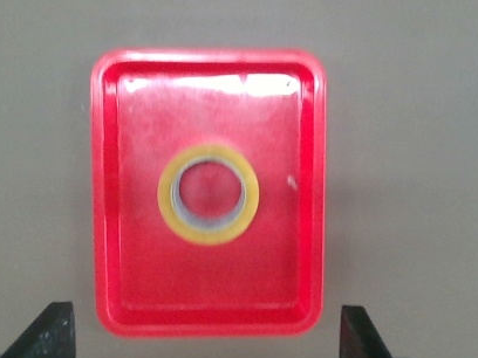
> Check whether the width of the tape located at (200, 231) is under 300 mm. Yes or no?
yes
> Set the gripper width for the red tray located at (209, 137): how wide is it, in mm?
approx. 262 mm
